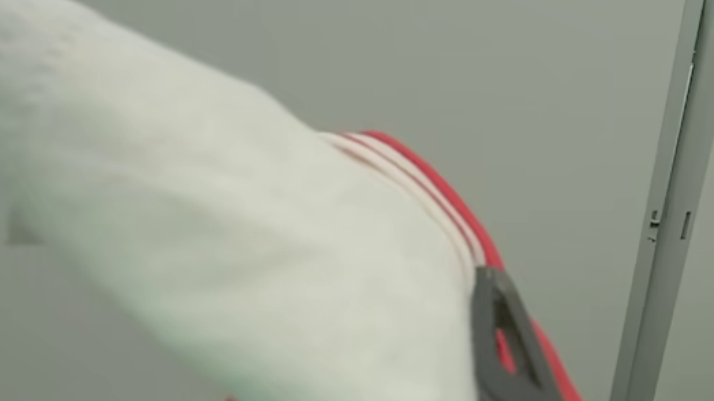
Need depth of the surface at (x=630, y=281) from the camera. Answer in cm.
73.5 cm

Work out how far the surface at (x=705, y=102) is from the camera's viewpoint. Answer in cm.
71.4 cm

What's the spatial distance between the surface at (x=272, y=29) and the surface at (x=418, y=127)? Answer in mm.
149 mm

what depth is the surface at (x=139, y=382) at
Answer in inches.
21.6 in

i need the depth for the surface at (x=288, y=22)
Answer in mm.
521 mm

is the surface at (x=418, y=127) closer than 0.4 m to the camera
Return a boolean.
False

